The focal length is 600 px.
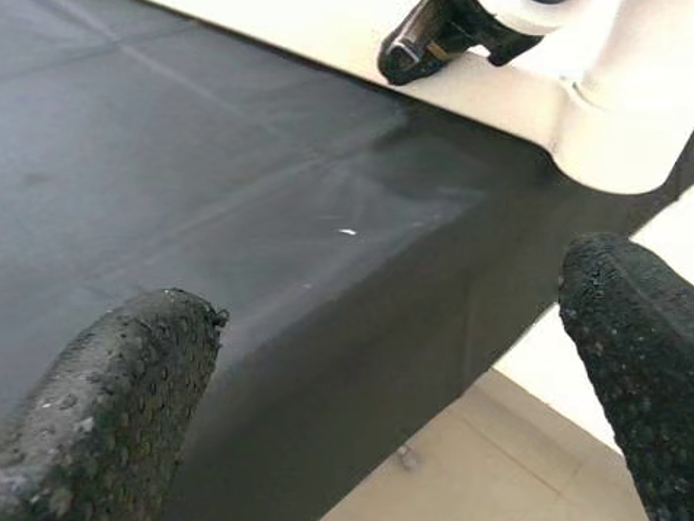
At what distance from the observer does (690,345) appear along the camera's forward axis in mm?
68

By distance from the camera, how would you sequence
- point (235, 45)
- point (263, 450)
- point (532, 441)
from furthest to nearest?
point (532, 441)
point (235, 45)
point (263, 450)

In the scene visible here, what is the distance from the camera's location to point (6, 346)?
0.595 ft

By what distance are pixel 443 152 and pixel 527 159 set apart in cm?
3.9

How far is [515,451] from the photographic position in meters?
0.847

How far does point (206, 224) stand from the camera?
22.6 centimetres

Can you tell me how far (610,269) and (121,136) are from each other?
0.249 metres

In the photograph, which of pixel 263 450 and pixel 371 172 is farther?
pixel 371 172

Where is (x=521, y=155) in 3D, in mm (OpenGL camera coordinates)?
(81, 49, -275)

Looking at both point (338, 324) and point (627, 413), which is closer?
point (627, 413)

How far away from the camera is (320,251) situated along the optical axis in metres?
0.219

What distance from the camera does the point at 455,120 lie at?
29.6cm

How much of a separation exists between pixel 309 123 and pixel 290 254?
0.098 meters

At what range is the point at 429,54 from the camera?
27.8 cm

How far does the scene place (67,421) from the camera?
0.203ft

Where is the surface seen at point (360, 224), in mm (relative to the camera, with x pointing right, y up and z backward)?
(5, 15, -232)

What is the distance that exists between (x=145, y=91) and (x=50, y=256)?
13.8 cm

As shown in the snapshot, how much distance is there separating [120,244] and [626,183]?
21.4 cm

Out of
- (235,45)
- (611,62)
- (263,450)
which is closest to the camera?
(263,450)

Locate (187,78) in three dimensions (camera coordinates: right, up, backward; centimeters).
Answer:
(-8.8, 10.1, -32.7)

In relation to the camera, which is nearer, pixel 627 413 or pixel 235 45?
pixel 627 413

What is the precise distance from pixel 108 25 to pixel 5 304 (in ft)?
0.815

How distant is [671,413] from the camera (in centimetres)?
7.1
